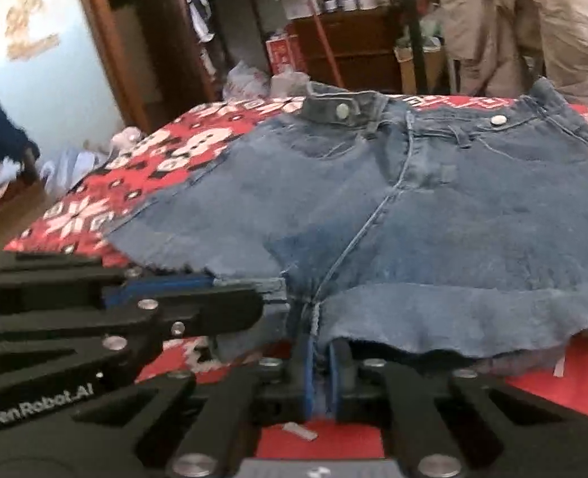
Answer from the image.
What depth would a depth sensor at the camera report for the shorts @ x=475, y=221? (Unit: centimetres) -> around 26.8 cm
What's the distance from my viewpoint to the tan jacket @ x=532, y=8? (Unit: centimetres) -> around 81.6 cm
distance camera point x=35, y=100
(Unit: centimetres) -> around 150.6 cm
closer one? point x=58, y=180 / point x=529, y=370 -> point x=529, y=370
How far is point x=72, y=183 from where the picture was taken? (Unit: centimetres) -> around 143.7 cm
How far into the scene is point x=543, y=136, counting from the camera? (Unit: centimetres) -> around 34.6 cm
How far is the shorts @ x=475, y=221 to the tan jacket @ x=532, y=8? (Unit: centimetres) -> around 93.1 cm
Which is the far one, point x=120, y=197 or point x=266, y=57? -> point x=266, y=57
